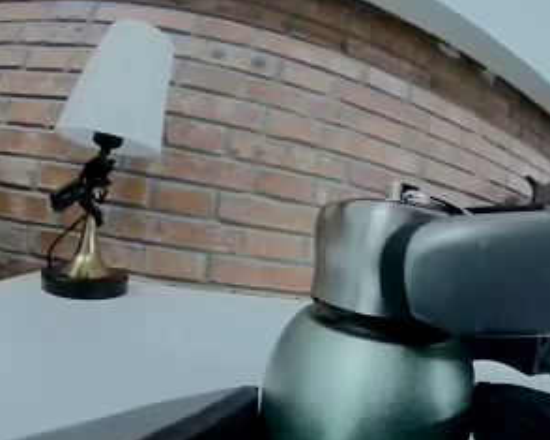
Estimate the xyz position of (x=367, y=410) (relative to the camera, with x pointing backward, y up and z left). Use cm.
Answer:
(-6.9, -5.6, -2.4)

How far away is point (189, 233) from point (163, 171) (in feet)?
0.395

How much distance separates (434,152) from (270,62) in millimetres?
424

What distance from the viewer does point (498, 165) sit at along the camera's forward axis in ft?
2.074

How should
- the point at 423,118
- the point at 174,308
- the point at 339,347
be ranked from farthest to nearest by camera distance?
the point at 423,118
the point at 174,308
the point at 339,347

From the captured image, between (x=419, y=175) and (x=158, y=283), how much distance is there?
1.942 ft

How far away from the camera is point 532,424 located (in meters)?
0.045

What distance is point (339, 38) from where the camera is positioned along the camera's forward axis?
23.00 inches

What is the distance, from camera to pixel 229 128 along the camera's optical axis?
552 mm

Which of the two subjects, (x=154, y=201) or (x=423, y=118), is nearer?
(x=154, y=201)

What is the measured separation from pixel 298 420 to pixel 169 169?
1.710 ft

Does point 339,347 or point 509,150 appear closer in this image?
point 339,347

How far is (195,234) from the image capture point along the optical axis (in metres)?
0.536

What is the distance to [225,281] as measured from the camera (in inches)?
21.13

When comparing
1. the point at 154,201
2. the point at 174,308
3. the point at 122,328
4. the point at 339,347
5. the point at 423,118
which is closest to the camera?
the point at 339,347

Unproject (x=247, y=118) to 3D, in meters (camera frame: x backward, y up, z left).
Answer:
(-0.557, 0.193, 0.057)

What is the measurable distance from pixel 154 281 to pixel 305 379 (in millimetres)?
500

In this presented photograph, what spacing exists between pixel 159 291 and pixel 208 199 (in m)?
0.179

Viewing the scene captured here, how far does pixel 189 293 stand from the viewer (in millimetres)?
490

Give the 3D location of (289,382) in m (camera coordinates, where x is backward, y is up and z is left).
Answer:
(-0.086, -0.053, -0.002)

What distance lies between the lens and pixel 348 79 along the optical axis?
58.5 cm

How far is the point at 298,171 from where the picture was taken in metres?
0.563

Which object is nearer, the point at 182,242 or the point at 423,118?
the point at 182,242
